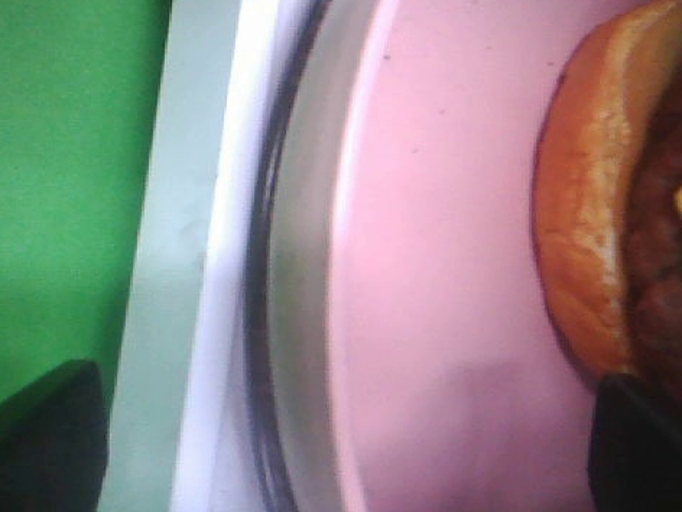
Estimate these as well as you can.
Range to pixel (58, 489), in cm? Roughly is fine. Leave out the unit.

10

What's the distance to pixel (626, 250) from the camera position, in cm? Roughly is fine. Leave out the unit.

16

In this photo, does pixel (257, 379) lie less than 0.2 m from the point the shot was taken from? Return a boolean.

true

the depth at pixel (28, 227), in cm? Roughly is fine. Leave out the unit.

14

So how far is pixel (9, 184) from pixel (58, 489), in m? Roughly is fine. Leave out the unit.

0.06

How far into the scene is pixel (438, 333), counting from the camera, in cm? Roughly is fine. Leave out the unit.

16

